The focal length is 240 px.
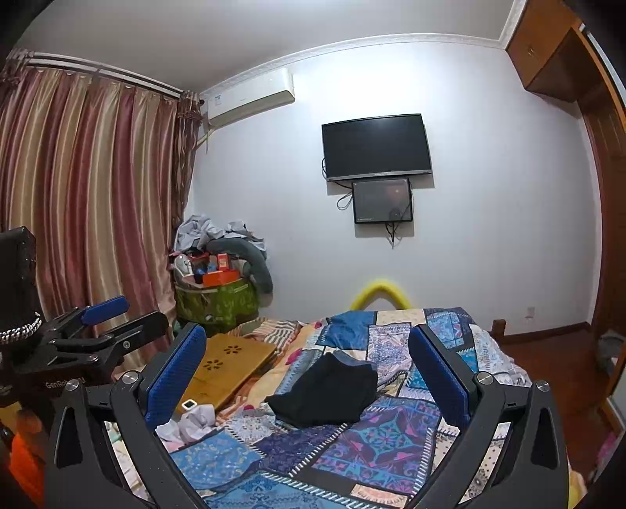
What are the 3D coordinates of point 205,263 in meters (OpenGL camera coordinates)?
(-0.807, -0.031, -1.823)

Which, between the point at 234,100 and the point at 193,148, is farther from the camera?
the point at 193,148

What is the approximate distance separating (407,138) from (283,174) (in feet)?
3.180

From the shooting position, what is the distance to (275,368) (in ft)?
2.596

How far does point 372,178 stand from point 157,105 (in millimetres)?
1969

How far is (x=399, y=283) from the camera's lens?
5.260 ft

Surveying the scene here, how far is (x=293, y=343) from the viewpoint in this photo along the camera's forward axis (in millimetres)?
993

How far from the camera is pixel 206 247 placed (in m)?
1.875

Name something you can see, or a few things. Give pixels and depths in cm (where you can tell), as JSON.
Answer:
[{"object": "striped curtain", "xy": [86, 204]}, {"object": "full green hamper", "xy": [215, 298], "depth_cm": 161.0}, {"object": "wooden lap table", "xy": [227, 368], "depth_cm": 79.3}]

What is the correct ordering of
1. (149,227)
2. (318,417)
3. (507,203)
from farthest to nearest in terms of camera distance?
(149,227) > (507,203) > (318,417)

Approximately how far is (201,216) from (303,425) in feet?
6.428

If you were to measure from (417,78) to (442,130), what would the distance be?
1.527 feet

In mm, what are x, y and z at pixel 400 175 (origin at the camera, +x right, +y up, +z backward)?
(623, 556, -1444)

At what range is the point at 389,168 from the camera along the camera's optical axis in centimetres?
143.4

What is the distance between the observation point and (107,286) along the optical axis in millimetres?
1186

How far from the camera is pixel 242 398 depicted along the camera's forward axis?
676 mm

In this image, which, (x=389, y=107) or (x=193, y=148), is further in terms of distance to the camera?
(x=193, y=148)

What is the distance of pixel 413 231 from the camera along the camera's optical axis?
1.515 m
